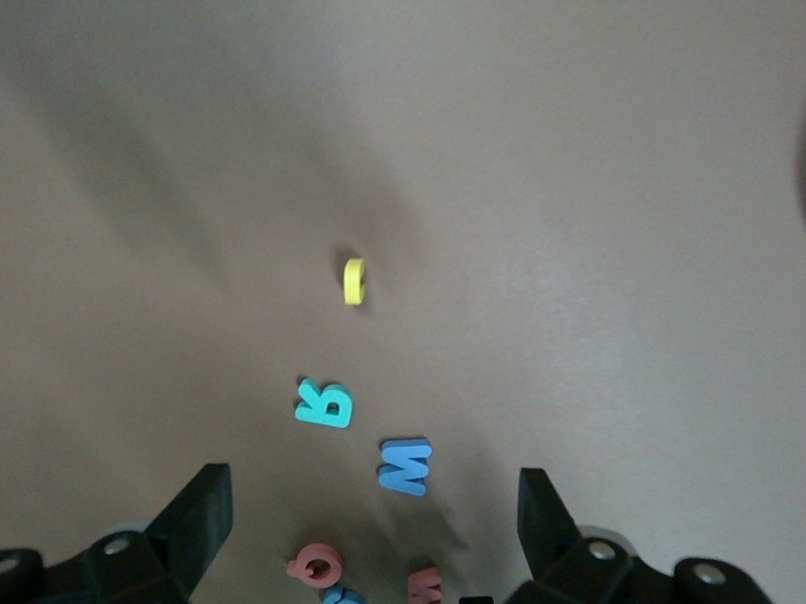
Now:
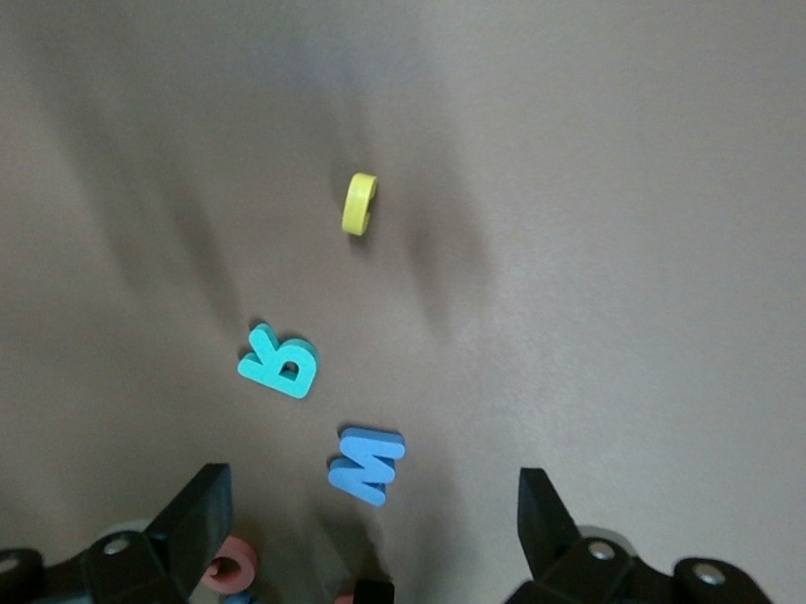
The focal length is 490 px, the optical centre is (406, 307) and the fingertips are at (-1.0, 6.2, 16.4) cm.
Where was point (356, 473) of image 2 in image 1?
[399, 474]
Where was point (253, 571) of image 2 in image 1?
[340, 567]
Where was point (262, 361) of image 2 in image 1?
[311, 406]
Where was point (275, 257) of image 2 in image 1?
[303, 329]
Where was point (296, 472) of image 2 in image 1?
[355, 483]
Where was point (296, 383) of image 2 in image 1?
[339, 416]
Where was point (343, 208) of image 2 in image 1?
[343, 287]
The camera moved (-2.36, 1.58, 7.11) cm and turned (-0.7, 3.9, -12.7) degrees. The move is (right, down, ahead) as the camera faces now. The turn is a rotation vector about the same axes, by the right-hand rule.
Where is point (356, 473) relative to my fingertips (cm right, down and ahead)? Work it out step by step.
Same point in image 1: (399, 474)
Lens distortion: small
Without the rotation = (399, 474) rotated by (0.7, -3.9, 12.7) degrees = (330, 459)
Disparity in x = 330 − 356 = -26 px
Pixels from centre = 330 − 406 = -76 px
Depth = (focal length × move right − pixels from centre × move ahead) ÷ disparity = (490 × (-2.36) − (-76) × 7.11) ÷ (-26) = (-1156.4 − (-540.36)) ÷ (-26) = -616.04 ÷ (-26) = 23.7 cm
Right of the camera = (x − centre x) × depth ÷ focal length = (356 − 406) × 23.7 ÷ 490 = -2.4 cm
Down from the camera = (y − centre y) × depth ÷ focal length = (473 − 307) × 23.7 ÷ 490 = 8.0 cm
From the fingertips = (right, down, depth) − fingertips = (-2.4, 8.0, 23.7) − (-1.0, 6.2, 16.4) = (-1.4, 1.8, 7.3) cm
Would the fingertips close on that exact spot? no
